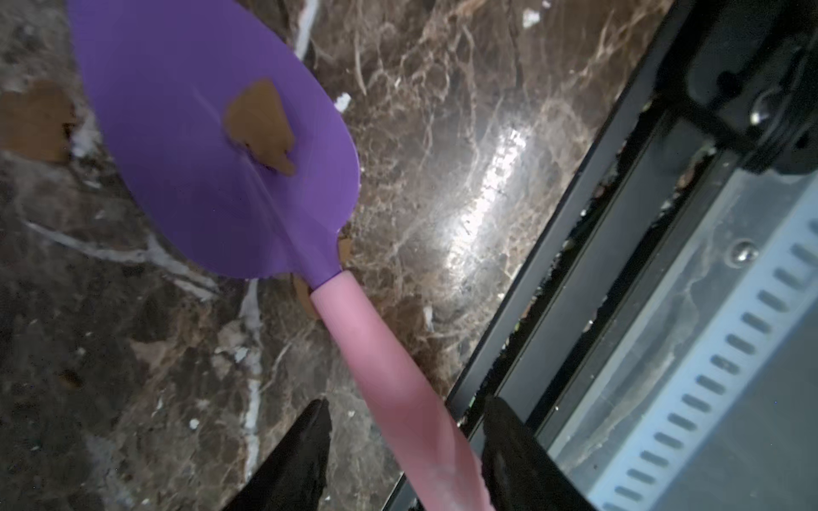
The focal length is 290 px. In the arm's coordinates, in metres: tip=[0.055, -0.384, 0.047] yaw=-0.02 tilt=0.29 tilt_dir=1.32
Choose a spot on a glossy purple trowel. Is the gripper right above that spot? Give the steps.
Glossy purple trowel: at (168, 57)
Spot straight below the gripper: (401, 408)
Gap right in the image ≈ -0.071 m
Gap up in the image ≈ 0.106 m
Image right, in the arm's axes = (cos(yaw), sin(yaw)) = (cos(-0.02), sin(-0.02)) = (1.000, -0.020)
Image up, in the arm's axes = (-sin(yaw), cos(yaw)) = (0.020, 1.000)
Move = gap right · image right + gap up · image up = -0.071 · (1.000, -0.020) + 0.106 · (0.020, 1.000) = (-0.069, 0.107) m
Target = tip + move = (0.055, -0.384) + (-0.069, 0.107) = (-0.014, -0.277) m
Length of the move = √((-0.069)² + 0.107²) = 0.127 m
Lined up (within 0.02 m)? 0.127 ≥ 0.02, so no
